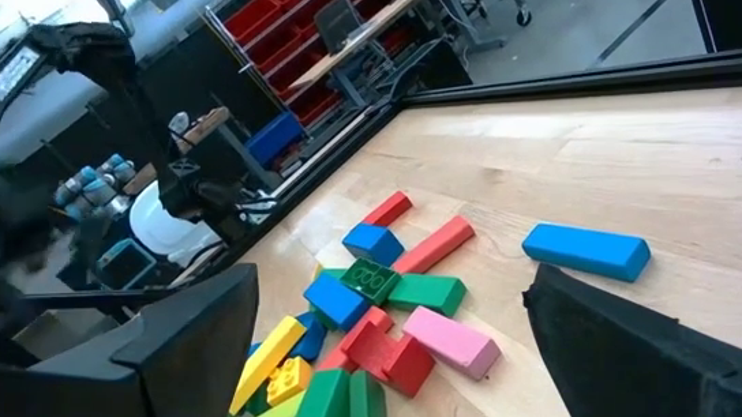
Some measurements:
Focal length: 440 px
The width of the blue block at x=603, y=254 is one inch.
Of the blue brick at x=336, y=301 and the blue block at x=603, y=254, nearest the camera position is the blue block.
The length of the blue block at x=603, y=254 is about three inches.
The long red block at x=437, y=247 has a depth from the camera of fifteen inches.
